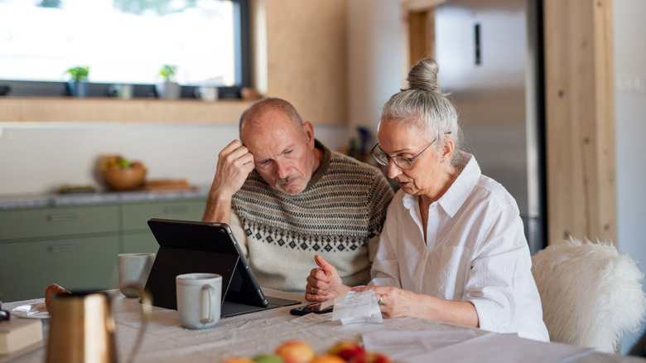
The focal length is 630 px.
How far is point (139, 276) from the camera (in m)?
1.65
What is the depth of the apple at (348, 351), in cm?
93.8
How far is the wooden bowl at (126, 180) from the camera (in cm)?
396.1
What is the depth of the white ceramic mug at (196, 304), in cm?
128.5
